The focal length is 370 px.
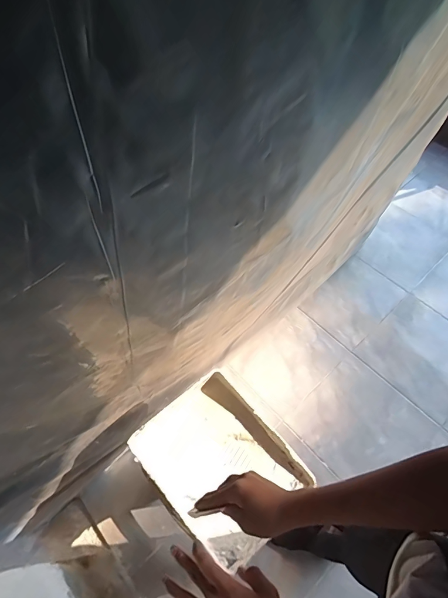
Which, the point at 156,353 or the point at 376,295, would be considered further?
the point at 376,295

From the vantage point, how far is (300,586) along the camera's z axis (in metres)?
1.092

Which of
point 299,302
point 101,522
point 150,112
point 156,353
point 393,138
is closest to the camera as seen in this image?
point 150,112

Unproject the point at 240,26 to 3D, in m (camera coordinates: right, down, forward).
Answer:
(0.014, -0.224, 0.301)

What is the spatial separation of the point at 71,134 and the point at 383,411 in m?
1.374

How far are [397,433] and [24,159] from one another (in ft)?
4.570

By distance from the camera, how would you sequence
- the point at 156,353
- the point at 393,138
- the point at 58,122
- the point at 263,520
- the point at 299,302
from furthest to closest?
the point at 299,302 → the point at 393,138 → the point at 156,353 → the point at 263,520 → the point at 58,122

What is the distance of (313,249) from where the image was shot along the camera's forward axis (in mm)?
1310

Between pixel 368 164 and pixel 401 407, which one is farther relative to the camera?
pixel 401 407

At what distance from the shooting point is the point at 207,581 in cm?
47.5

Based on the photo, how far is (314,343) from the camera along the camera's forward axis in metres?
1.476

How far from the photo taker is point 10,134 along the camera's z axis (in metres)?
0.264

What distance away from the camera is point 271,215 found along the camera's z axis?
1.946ft

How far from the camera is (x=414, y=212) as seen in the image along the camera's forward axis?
1.801 m

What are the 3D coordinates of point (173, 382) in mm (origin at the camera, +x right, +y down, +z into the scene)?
(-149, 244, 1076)

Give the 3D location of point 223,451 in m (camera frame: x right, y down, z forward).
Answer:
(-0.001, 0.365, 0.878)

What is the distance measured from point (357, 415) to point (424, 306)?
55.8cm

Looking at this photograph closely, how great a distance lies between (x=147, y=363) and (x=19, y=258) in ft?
1.547

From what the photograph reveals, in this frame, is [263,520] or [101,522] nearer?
[263,520]

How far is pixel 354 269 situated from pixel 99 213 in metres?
1.459

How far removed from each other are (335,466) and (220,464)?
1.859 feet

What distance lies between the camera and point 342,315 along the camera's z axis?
5.051 feet

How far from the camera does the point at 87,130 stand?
0.286 m
